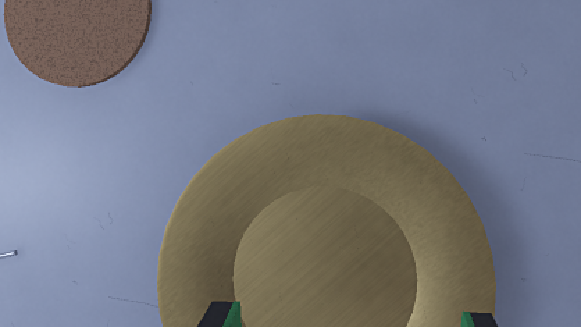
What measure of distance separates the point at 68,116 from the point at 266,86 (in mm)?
131

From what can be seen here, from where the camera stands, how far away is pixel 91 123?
0.311 meters

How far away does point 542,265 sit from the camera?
9.92 inches

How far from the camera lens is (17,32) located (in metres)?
0.318

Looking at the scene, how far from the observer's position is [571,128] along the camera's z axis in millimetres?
248

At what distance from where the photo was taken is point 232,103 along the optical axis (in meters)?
0.291

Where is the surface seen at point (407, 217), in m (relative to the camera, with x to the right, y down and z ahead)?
(0.068, 0.031, 0.262)

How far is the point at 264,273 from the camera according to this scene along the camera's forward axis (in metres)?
0.283

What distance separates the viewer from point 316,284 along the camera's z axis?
0.906ft

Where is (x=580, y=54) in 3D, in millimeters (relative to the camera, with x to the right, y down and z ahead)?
(167, -62, 247)

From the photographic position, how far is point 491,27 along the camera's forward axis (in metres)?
0.258
